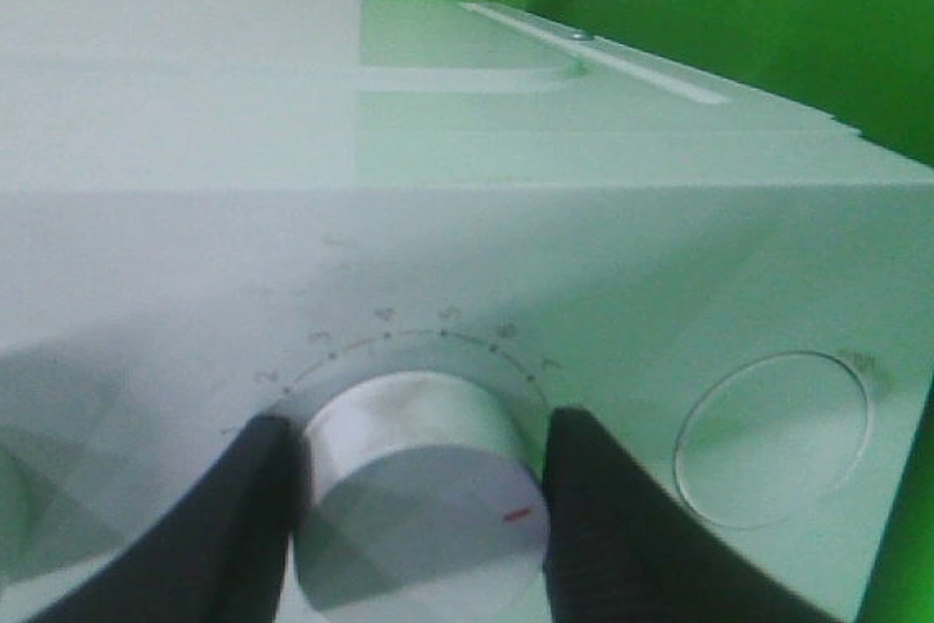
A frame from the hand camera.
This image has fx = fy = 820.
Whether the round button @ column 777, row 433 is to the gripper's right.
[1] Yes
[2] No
[1] Yes
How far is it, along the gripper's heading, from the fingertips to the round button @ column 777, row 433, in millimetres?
10 mm
